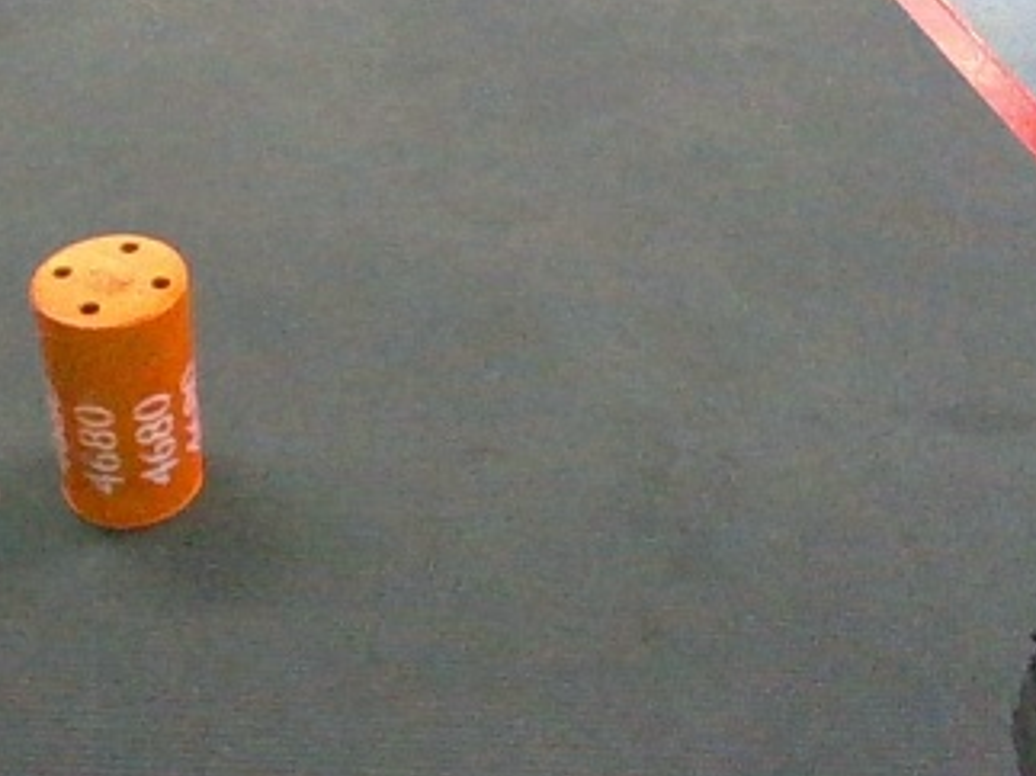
The orange cap, length end to end, in metres? Number only.
Answer:
0.092
Can you estimate how wide the orange cap actually is, in metres? Number only.
Answer:
0.043
